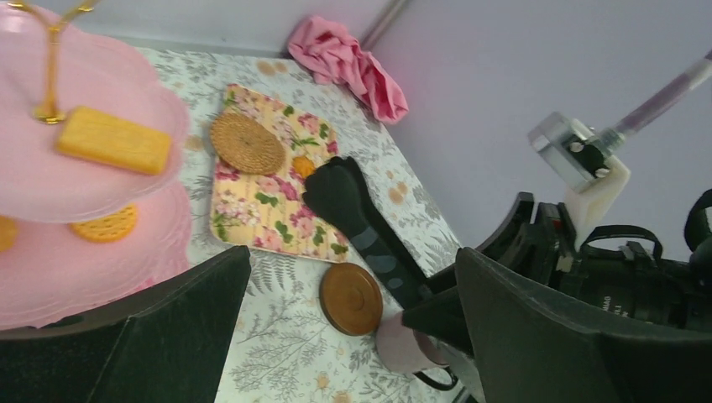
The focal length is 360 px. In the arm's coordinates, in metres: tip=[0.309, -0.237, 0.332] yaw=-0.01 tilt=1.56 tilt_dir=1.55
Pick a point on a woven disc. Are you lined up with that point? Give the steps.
Woven disc: pixel (248, 147)
Going straight down, the gripper lands at: (166, 390)
Offset right in the picture ≈ 0.005 m
Offset up in the picture ≈ 0.331 m
Picture right, in the arm's axes = (cos(yaw), sin(yaw)) = (cos(-0.01), sin(-0.01)) = (1.000, -0.010)
Picture up, in the arm's axes = (-sin(yaw), cos(yaw)) = (0.010, 1.000)
Move = offset right · picture right + offset up · picture up = 0.005 · (1.000, -0.010) + 0.331 · (0.010, 1.000) = (0.008, 0.331) m
Goal = tip + move = (0.309, -0.237) + (0.008, 0.331) = (0.317, 0.094) m
Distance to move = √(0.008² + 0.331²) = 0.331 m
Lined up (within 0.02 m)? 0.331 ≥ 0.02, so no
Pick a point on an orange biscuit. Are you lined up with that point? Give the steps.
Orange biscuit: pixel (107, 228)
Going straight down, the gripper lands at: (166, 390)
Offset right in the picture ≈ -0.100 m
Offset up in the picture ≈ 0.086 m
Picture right, in the arm's axes = (cos(yaw), sin(yaw)) = (cos(-0.01), sin(-0.01)) = (1.000, -0.010)
Picture up, in the arm's axes = (-sin(yaw), cos(yaw)) = (0.010, 1.000)
Move = offset right · picture right + offset up · picture up = -0.100 · (1.000, -0.010) + 0.086 · (0.010, 1.000) = (-0.099, 0.087) m
Goal = tip + move = (0.309, -0.237) + (-0.099, 0.087) = (0.210, -0.150) m
Distance to move = √((-0.099)² + 0.087²) = 0.132 m
Lined up (within 0.02 m)? 0.132 ≥ 0.02, so no
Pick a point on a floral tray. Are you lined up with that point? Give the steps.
Floral tray: pixel (263, 218)
Going straight down, the gripper lands at: (166, 390)
Offset right in the picture ≈ 0.057 m
Offset up in the picture ≈ 0.230 m
Picture right, in the arm's axes = (cos(yaw), sin(yaw)) = (cos(-0.01), sin(-0.01)) = (1.000, -0.010)
Picture up, in the arm's axes = (-sin(yaw), cos(yaw)) = (0.010, 1.000)
Move = offset right · picture right + offset up · picture up = 0.057 · (1.000, -0.010) + 0.230 · (0.010, 1.000) = (0.059, 0.229) m
Goal = tip + move = (0.309, -0.237) + (0.059, 0.229) = (0.368, -0.008) m
Distance to move = √(0.059² + 0.229²) = 0.236 m
Lined up (within 0.02 m)? 0.236 ≥ 0.02, so no
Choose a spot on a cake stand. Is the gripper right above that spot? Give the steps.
Cake stand: pixel (65, 274)
Going straight down, the gripper lands at: (166, 390)
Offset right in the picture ≈ -0.110 m
Offset up in the picture ≈ 0.047 m
Picture right, in the arm's axes = (cos(yaw), sin(yaw)) = (cos(-0.01), sin(-0.01)) = (1.000, -0.010)
Picture up, in the arm's axes = (-sin(yaw), cos(yaw)) = (0.010, 1.000)
Move = offset right · picture right + offset up · picture up = -0.110 · (1.000, -0.010) + 0.047 · (0.010, 1.000) = (-0.110, 0.048) m
Goal = tip + move = (0.309, -0.237) + (-0.110, 0.048) = (0.199, -0.189) m
Distance to move = √((-0.110)² + 0.048²) = 0.120 m
Lined up (within 0.02 m)? 0.120 ≥ 0.02, so no
